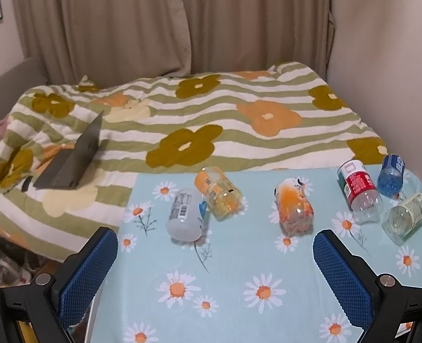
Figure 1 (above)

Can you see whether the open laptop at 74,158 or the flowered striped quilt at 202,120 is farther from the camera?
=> the flowered striped quilt
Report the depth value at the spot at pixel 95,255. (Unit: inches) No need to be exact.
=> about 3 in
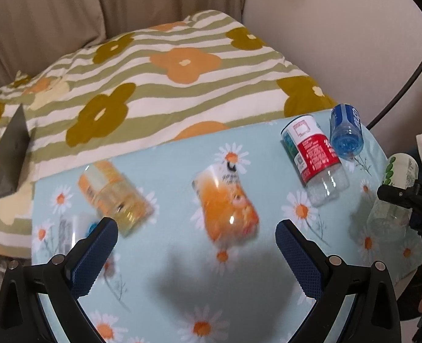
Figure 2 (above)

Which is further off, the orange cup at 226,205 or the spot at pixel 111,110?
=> the spot at pixel 111,110
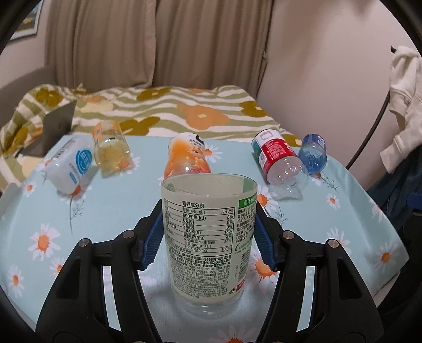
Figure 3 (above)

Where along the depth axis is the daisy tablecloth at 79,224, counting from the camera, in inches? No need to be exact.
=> about 6 in
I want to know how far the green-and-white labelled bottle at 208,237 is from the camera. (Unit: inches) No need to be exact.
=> about 3 in
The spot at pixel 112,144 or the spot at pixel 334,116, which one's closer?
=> the spot at pixel 112,144
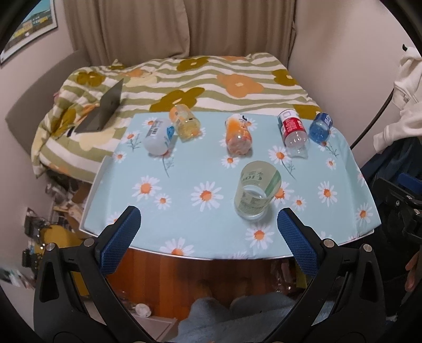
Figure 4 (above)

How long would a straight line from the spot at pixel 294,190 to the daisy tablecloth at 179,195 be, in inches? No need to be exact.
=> about 10 in
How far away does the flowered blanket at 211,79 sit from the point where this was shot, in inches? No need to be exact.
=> about 35 in
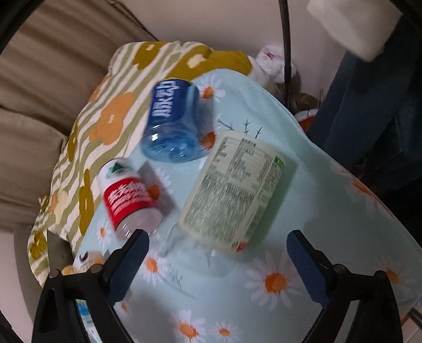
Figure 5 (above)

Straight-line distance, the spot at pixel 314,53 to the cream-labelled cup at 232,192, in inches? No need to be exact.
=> about 22 in
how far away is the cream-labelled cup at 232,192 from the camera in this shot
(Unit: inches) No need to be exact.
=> about 5 in
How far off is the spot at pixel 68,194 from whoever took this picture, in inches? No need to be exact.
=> about 30 in
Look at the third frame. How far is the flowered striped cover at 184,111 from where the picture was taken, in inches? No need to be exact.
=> about 33 in
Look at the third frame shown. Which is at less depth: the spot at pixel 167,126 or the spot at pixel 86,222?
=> the spot at pixel 86,222
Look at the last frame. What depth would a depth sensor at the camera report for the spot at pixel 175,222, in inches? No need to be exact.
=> about 8 in
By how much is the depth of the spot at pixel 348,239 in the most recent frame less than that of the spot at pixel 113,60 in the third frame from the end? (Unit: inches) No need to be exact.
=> 36 in
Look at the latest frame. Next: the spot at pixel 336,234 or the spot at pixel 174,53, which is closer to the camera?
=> the spot at pixel 336,234
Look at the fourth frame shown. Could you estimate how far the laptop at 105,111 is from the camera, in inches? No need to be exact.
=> about 28 in
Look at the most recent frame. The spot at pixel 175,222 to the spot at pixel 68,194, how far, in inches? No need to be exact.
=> about 39 in
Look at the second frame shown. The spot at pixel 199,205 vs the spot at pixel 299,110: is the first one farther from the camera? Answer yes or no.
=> no
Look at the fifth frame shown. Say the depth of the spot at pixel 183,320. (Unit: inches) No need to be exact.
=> about 6 in
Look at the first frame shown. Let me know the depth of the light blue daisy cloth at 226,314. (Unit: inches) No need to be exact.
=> about 12 in
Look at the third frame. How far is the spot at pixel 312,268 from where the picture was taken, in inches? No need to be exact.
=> about 6 in
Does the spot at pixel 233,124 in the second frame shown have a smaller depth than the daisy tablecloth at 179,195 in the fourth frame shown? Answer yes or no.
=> no
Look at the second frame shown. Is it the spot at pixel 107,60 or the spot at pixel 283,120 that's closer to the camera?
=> the spot at pixel 283,120
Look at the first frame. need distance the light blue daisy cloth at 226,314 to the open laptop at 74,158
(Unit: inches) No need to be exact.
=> about 26 in
